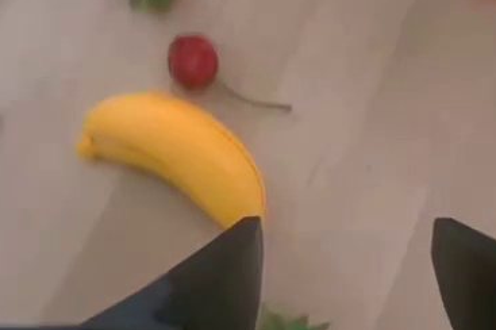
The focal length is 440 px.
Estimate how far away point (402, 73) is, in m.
0.233
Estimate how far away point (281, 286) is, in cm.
20.6
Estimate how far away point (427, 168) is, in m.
0.226
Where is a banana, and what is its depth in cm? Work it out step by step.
Location: (150, 131)
Edges: (94, 109), (264, 194)
Size in pixels = √((264 - 94)² + (194 - 109)²) = 190 px
Physical size ≈ 8.0 cm
Distance = focal length · physical size / size in pixels = 440 · 8.0 / 190 = 18.5 cm
